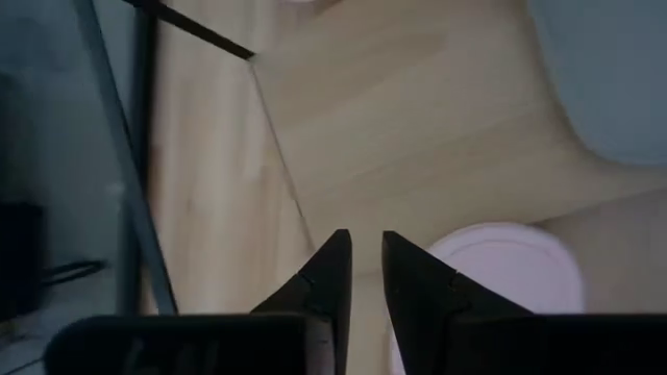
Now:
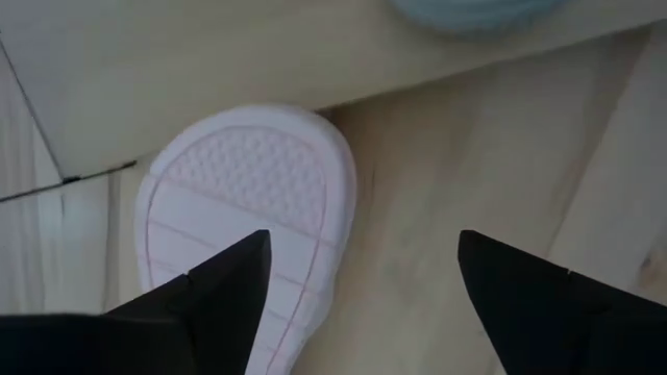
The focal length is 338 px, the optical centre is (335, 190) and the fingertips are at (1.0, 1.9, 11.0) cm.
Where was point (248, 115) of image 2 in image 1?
[497, 232]
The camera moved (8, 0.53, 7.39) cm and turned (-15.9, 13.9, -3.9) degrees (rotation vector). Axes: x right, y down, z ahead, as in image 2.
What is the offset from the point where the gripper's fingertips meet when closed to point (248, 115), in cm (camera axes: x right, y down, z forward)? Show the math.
Match in image 1: (497, 232)
Lens distortion: small
With the camera's turn undone = (497, 232) rotated by (15.9, -13.9, 3.9) degrees = (405, 145)
Shift in x = 405 - 248 = 157 px
Pixels from centre = 405 - 335 = 70 px
Depth = (focal length × move right - pixels from centre × move ahead) / shift = (338 × 8 - 70 × 7.39) / 157 = (2704 - 517.3) / 157 = 2186.7 / 157 = 13.9 cm
Right of the camera = (x - centre x) × depth / focal length = (248 - 335) × 13.9 / 338 = -3.6 cm
Down from the camera = (y - centre y) × depth / focal length = (115 - 190) × 13.9 / 338 = -3.1 cm
Offset = (right, down, depth) - fingertips = (-3.6, -3.1, 13.9) - (1.0, 1.9, 11.0) = (-4.6, -5.0, 2.9) cm
Would closing now pinch that exact spot? no
